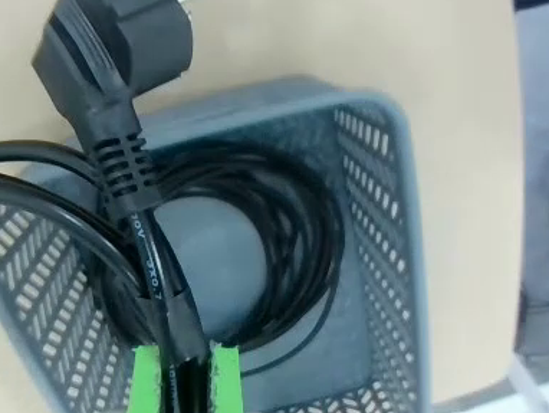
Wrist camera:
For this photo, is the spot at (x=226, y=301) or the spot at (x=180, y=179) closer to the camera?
spot at (x=180, y=179)

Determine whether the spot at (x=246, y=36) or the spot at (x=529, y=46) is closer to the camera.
spot at (x=246, y=36)

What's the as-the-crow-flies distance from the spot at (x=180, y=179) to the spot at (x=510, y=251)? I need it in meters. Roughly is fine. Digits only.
0.28

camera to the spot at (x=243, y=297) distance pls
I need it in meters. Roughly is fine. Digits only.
0.40

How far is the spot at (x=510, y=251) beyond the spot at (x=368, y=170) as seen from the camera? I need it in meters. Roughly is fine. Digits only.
0.12

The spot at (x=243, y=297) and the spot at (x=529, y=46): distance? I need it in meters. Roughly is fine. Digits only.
1.19

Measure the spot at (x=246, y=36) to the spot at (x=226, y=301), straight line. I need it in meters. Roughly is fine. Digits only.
0.20

